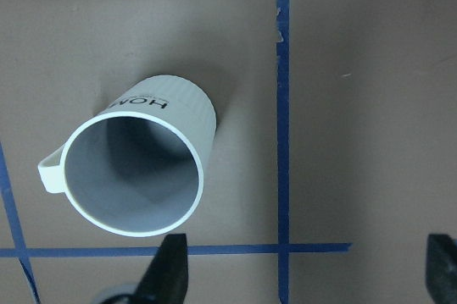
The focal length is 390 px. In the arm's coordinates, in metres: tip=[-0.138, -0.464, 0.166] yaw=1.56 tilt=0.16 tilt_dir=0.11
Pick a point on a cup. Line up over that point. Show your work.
Cup: pixel (129, 168)
Spot straight below the gripper: (285, 116)
Gap right in the image: about -0.121 m
Gap up in the image: about -0.027 m
Image right, in the arm's axes = (cos(yaw), sin(yaw)) = (cos(1.56), sin(1.56)) = (0.011, 1.000)
Image up, in the arm's axes = (-sin(yaw), cos(yaw)) = (-1.000, 0.011)
Move = gap right * image right + gap up * image up = -0.121 * (0.011, 1.000) + (-0.027) * (-1.000, 0.011) = (0.026, -0.121) m
Goal = tip + move = (-0.138, -0.464) + (0.026, -0.121) = (-0.112, -0.585) m
Distance to move = sqrt(0.026^2 + (-0.121)^2) = 0.124 m
Lined up already (within 0.02 m)? 0.124 >= 0.02, so no
